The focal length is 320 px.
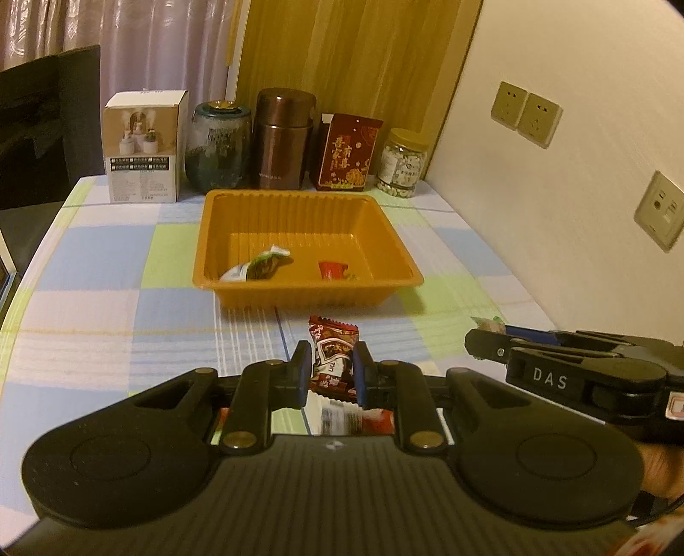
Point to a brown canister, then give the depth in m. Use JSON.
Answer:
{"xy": [282, 140], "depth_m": 0.541}

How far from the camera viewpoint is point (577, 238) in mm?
430

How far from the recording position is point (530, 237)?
53.3 centimetres

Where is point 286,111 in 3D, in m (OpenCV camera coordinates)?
(-0.082, -0.280, 0.509)

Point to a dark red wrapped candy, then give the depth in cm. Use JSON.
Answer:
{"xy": [335, 341], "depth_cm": 15.9}

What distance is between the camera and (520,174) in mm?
539

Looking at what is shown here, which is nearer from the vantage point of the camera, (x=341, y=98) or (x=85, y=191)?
(x=85, y=191)

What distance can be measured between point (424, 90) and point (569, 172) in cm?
38.8

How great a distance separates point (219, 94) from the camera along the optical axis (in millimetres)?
1190

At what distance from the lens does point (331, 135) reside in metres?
0.570

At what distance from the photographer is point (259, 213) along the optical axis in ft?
1.597

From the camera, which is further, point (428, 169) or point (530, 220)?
point (428, 169)

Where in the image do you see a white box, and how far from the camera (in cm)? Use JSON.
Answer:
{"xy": [143, 145], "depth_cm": 42.7}

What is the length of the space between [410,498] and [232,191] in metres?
0.481

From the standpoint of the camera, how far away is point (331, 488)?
0.047m

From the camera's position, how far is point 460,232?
65.1 centimetres

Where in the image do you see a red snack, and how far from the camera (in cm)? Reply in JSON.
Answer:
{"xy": [331, 270], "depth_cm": 42.5}

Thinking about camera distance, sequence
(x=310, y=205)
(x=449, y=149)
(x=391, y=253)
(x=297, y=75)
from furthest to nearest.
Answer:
(x=449, y=149)
(x=297, y=75)
(x=310, y=205)
(x=391, y=253)

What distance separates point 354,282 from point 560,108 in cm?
49.9

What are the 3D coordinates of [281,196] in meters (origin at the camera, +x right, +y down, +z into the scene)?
(-0.080, -0.117, 0.485)

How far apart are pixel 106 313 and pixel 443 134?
810 millimetres

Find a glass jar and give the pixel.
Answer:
[218,145]

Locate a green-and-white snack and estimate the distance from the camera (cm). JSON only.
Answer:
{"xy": [256, 268], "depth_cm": 39.5}
